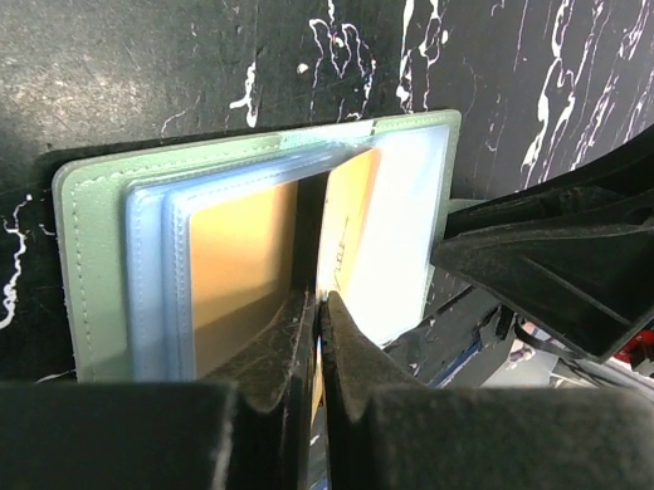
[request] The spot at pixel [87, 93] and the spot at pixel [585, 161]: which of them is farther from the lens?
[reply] The spot at pixel [585, 161]
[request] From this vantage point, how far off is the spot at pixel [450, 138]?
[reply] 20.3cm
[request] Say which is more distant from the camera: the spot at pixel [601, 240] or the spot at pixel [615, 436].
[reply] The spot at pixel [601, 240]
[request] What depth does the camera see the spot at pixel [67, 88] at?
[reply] 9.1cm
